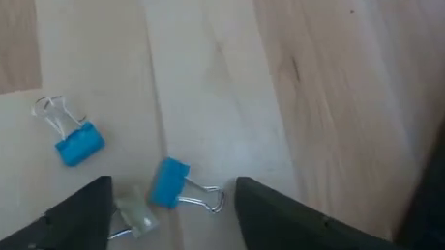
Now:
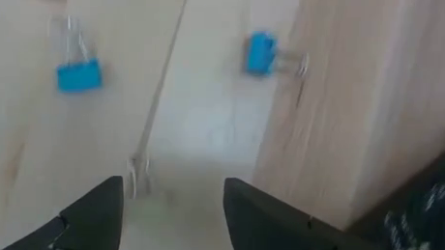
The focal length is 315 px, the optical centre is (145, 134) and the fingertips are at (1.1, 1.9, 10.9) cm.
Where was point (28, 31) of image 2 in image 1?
[16, 124]
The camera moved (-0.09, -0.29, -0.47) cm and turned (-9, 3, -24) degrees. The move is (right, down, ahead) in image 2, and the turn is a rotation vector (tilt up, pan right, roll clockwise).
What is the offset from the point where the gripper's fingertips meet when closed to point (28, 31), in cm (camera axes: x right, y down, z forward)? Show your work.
Match in image 1: (16, 124)
Lens distortion: small, but the parallax is too slight for a reliable depth
Depth by eye ≈ 11.7 cm
Right of the camera = (x − centre x) × depth / focal length = (28 − 145) × 11.7 / 315 = -4.3 cm
Down from the camera = (y − centre y) × depth / focal length = (31 − 134) × 11.7 / 315 = -3.8 cm
From the fingertips = (right, down, depth) − fingertips = (-4.3, -3.8, 11.7) − (1.1, 1.9, 10.9) = (-5.4, -5.7, 0.8) cm
Between the fingers? no
